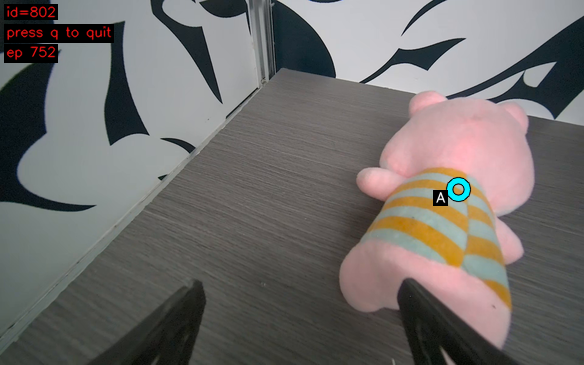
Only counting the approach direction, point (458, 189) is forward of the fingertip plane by 0.048 m.
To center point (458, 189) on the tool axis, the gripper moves 0.102 m to the right and 0.024 m up.
